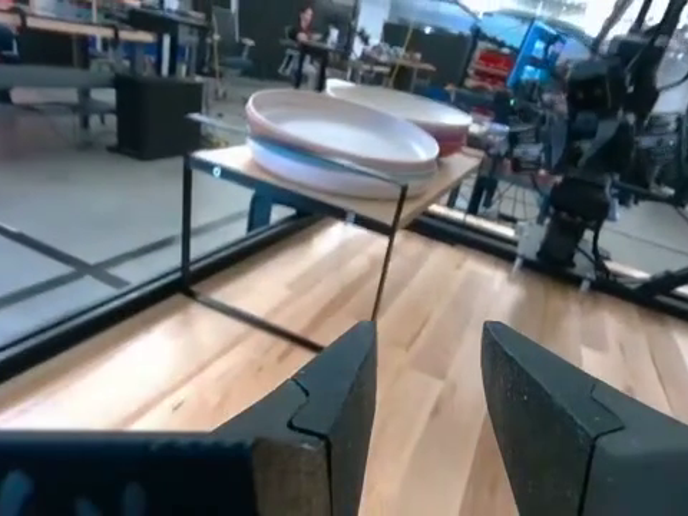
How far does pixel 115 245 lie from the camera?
2418mm

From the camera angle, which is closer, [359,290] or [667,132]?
[667,132]

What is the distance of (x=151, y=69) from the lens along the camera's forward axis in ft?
12.40

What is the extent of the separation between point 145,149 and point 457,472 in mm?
3742

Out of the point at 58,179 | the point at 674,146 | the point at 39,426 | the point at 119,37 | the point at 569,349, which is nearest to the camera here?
the point at 39,426

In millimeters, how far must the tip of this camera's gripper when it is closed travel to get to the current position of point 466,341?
414

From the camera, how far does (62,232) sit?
2.45 meters

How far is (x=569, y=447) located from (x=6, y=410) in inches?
14.76

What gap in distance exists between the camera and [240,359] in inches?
16.23

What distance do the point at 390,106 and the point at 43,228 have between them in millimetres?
2412

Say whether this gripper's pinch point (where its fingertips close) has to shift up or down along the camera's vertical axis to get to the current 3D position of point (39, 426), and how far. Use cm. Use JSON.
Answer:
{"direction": "down", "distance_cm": 9.0}

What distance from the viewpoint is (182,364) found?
1.298 ft

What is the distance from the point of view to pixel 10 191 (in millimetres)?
2773

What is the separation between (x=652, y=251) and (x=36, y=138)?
15.197ft

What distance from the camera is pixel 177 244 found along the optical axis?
2.54 meters

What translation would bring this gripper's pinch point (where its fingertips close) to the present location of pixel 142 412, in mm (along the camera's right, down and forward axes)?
(-164, 90, 236)

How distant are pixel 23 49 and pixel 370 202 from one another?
3825mm

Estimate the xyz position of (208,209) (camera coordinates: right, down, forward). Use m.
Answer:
(-0.849, -0.304, 3.050)

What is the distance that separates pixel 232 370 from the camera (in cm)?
39.7

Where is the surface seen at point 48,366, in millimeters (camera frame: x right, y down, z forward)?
(-221, 81, 370)

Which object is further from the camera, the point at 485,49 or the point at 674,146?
the point at 485,49

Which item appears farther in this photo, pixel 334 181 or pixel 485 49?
pixel 485 49

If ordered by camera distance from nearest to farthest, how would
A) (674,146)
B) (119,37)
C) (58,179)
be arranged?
(674,146), (58,179), (119,37)

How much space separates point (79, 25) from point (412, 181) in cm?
339.4

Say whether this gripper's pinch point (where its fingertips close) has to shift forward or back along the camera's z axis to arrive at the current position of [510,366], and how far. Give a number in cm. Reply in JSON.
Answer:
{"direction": "back", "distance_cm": 2.5}

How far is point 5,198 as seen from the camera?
2688 mm

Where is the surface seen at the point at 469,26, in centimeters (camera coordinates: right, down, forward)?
(106.9, -197.2, 385.8)
